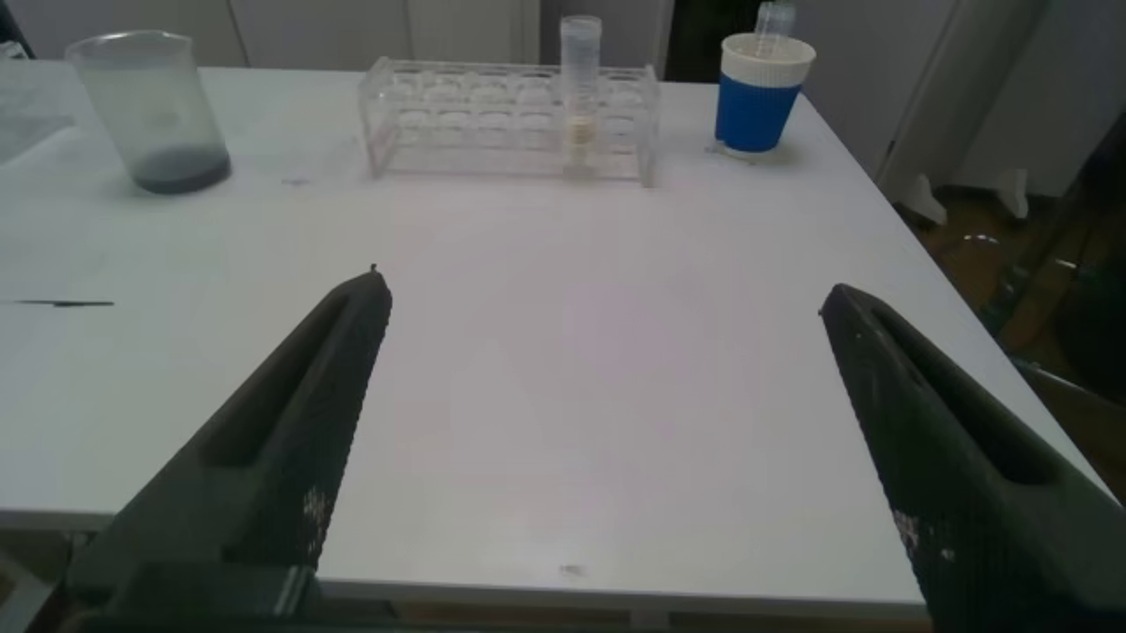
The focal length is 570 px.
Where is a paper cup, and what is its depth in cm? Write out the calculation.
Position in the image: (760, 81)
Endpoints: (720, 93), (793, 99)
Size in the image = sqrt((793 - 720)^2 + (99 - 93)^2) = 73 px
True size: about 6.2 cm
Depth = focal length * true size / size in the image = 570 * 6.2 / 73 = 48.4 cm
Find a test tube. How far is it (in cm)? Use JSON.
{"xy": [576, 69], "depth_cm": 44.1}
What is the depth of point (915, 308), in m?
0.369
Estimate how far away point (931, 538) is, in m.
0.085
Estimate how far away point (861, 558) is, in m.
0.247
